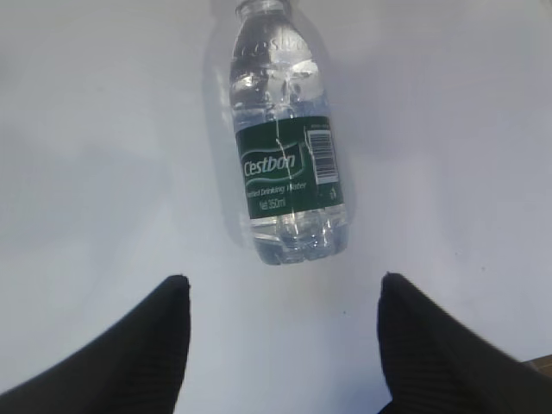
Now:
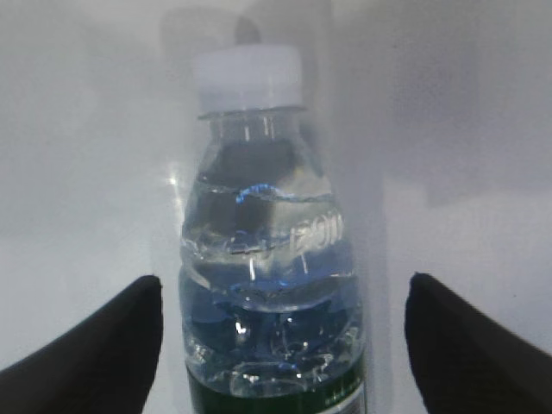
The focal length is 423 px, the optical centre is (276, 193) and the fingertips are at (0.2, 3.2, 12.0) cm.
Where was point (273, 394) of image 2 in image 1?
[287, 117]
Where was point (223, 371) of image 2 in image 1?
[257, 108]
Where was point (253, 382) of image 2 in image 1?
[276, 114]
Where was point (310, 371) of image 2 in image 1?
[304, 108]
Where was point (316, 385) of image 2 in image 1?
[308, 115]
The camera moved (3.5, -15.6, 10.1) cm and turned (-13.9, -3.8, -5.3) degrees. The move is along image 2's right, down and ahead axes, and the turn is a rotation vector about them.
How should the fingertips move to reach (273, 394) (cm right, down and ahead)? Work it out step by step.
Same point in image 1: (287, 117)
Lens distortion: small
With the camera's turn undone = (287, 117) rotated by (13.9, 3.8, 5.3) degrees = (330, 6)
Disparity in y = 6 - 394 = -388 px
Pixels from centre = 6 - 193 = -187 px
Depth = (focal length * move down - pixels from centre * move ahead) / disparity = (423 * (-15.6) - (-187) * 10.1) / (-388) = (-6598.8 - (-1888.7)) / (-388) = -4710.1 / (-388) = 12.1 cm
Right of the camera = (x - centre x) * depth / focal length = (273 - 276) * 12.1 / 423 = -0.1 cm
Down from the camera = (y - centre y) * depth / focal length = (394 - 193) * 12.1 / 423 = 5.7 cm
From the fingertips = (right, down, depth) - fingertips = (-0.1, 5.7, 12.1) - (0.2, 3.2, 12.0) = (-0.3, 2.5, 0.1) cm
Would the fingertips close on that exact spot? no
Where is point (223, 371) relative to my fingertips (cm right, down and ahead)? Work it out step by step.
Same point in image 1: (257, 108)
Lens distortion: small
With the camera's turn undone = (257, 108) rotated by (13.9, 3.8, 5.3) degrees = (298, -7)
Disparity in y = -7 - 371 = -378 px
Pixels from centre = -7 - 193 = -200 px
Depth = (focal length * move down - pixels from centre * move ahead) / disparity = (423 * (-15.6) - (-200) * 10.1) / (-378) = (-6598.8 - (-2020)) / (-378) = -4578.8 / (-378) = 12.1 cm
Right of the camera = (x - centre x) * depth / focal length = (223 - 276) * 12.1 / 423 = -1.5 cm
Down from the camera = (y - centre y) * depth / focal length = (371 - 193) * 12.1 / 423 = 5.1 cm
From the fingertips = (right, down, depth) - fingertips = (-1.5, 5.1, 12.1) - (0.2, 3.2, 12.0) = (-1.7, 1.9, 0.1) cm
Would the fingertips close on that exact spot? maybe
